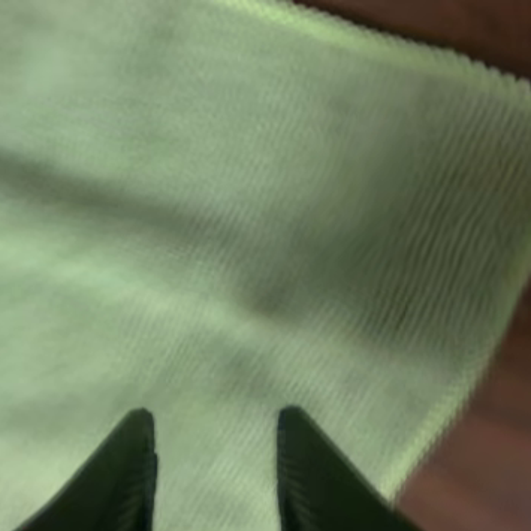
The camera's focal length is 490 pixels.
fingertip move to the green fabric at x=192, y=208 (L/R, U/D, F/B) = left: 0.5 centimetres / up: 3.0 centimetres / forward: 5.7 centimetres
